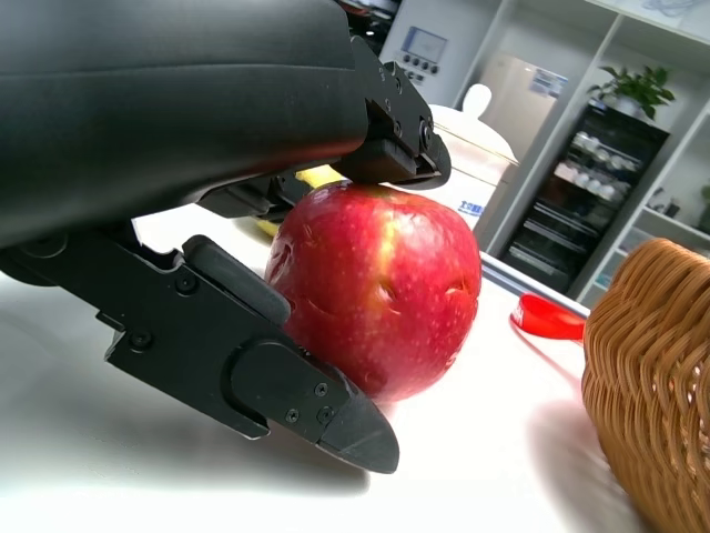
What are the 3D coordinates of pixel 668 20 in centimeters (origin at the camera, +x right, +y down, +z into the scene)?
(169.3, -135.8, 240.2)

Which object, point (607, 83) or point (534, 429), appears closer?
point (534, 429)

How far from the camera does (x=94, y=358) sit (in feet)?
0.421

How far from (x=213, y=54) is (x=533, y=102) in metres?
3.002

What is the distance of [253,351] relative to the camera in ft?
0.299

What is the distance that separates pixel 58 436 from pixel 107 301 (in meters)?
0.050

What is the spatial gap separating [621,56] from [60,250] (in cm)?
319.0

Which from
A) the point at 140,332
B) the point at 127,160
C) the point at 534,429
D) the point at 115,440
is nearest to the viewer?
the point at 127,160

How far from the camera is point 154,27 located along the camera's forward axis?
58 mm

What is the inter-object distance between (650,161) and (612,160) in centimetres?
21.4

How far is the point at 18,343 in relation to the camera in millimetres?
122

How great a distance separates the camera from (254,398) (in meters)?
0.093

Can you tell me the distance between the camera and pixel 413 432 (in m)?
0.155

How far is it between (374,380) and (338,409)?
1.8 centimetres

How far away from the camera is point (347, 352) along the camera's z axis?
114 millimetres

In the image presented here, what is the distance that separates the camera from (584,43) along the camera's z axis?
2.557 metres

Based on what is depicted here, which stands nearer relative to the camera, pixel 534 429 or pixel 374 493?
pixel 374 493

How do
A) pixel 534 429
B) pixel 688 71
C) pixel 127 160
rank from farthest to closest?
pixel 688 71 > pixel 534 429 > pixel 127 160

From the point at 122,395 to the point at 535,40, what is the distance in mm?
3054

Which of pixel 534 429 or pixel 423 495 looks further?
pixel 534 429

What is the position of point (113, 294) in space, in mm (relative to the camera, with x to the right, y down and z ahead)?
(-44, 5, 78)

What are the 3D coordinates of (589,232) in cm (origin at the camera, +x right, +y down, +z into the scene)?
(147.1, -21.9, 281.8)

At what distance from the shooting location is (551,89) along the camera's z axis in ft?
8.670
